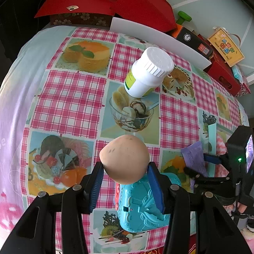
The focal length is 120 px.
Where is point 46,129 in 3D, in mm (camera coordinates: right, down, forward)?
(-136, 3, 169)

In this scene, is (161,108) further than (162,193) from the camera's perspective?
Yes

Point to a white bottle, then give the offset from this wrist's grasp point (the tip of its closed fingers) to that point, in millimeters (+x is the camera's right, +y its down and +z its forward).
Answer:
(148, 72), offset (35, -123, 32)

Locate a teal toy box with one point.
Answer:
[140, 207]

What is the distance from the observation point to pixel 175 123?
0.835ft

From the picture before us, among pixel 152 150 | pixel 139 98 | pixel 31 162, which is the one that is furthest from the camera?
pixel 139 98

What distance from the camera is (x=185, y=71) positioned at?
0.309 m

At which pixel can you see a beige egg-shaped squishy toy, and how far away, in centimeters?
(124, 156), 10.2 centimeters

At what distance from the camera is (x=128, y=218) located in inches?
4.15

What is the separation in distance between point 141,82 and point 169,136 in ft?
0.414

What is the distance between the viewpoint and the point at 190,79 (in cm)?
30.9

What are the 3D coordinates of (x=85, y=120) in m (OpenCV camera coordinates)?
(-0.071, -0.011, 0.197)

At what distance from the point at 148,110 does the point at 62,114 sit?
166 millimetres

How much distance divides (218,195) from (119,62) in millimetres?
309

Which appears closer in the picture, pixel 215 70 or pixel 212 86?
pixel 212 86

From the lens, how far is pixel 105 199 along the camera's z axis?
179 mm

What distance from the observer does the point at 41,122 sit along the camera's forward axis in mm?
168

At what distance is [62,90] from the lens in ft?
0.635

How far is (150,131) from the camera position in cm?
23.2

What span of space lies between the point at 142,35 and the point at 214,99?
0.325m
